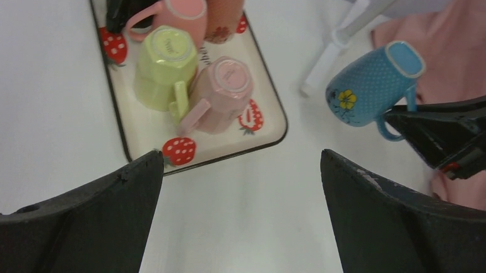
Q: Which of the pale pink mug at [222, 86] or the blue mug at [376, 80] would come nearer the other if slid rightward in the camera's view?
A: the pale pink mug
Q: If a finger tracing straight across the picture must touch the pale pink mug at [222, 86] before the blue mug at [376, 80], does it start from the left or right?
A: left
Q: Working up from the photo's lower edge, would the pale pink mug at [222, 86] be met later than the salmon mug at [179, 11]?
A: no
